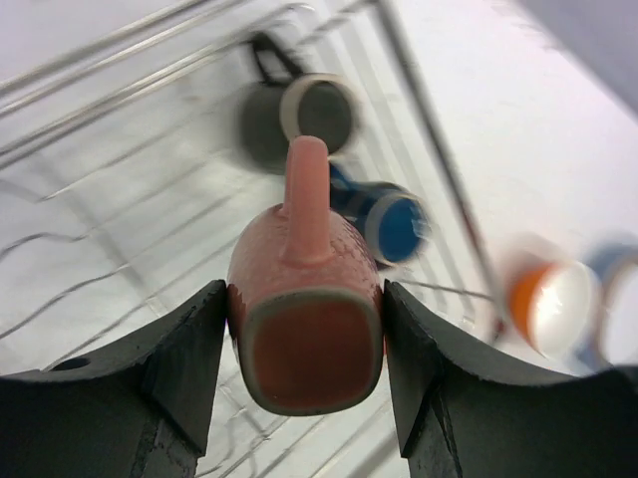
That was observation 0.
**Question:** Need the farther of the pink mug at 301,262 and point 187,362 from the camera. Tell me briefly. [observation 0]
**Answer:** The pink mug at 301,262 sits farther back.

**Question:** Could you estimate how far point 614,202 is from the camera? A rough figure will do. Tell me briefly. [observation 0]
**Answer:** Around 0.55 m.

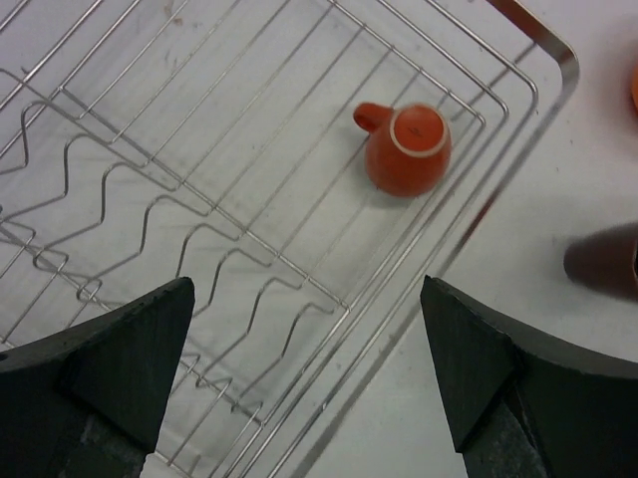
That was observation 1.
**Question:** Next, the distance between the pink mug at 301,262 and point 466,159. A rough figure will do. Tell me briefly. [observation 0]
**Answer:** approx 0.35 m

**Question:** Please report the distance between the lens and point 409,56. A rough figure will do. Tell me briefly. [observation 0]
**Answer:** Somewhere near 0.36 m.

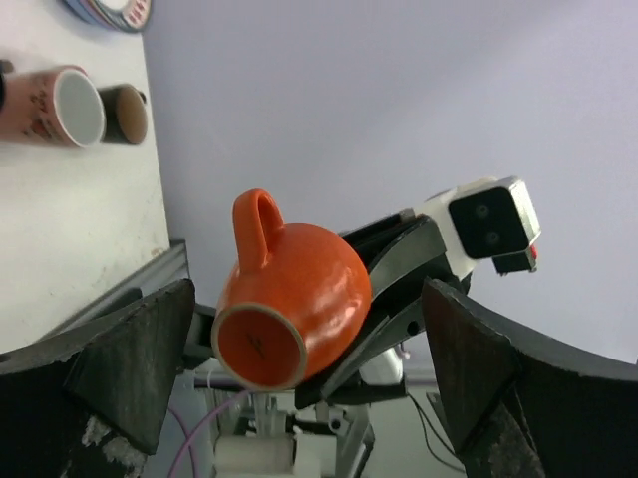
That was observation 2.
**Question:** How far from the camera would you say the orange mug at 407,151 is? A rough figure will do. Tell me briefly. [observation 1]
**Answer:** 0.25 m, roughly.

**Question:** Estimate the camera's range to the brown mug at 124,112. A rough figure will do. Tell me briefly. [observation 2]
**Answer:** Roughly 0.43 m from the viewpoint.

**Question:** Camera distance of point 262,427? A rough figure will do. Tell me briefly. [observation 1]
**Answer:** I'd estimate 0.31 m.

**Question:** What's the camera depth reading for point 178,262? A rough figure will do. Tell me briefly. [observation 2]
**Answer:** The depth is 0.74 m.

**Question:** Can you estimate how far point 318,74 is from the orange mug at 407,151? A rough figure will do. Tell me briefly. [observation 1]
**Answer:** Approximately 0.13 m.

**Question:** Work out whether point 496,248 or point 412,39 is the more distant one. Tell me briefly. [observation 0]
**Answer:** My answer is point 496,248.

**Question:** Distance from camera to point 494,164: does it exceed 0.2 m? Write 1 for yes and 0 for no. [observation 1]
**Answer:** 1

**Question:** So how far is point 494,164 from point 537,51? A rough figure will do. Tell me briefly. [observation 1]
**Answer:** About 0.12 m apart.

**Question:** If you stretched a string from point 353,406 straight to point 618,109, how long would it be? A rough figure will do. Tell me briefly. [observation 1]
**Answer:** It's about 0.36 m.

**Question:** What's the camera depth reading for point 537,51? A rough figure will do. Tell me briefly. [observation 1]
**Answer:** That's 0.35 m.

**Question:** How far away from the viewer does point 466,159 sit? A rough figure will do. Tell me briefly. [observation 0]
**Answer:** Somewhere near 0.41 m.

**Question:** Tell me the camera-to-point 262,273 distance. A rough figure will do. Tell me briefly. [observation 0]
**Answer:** I'd say 0.12 m.

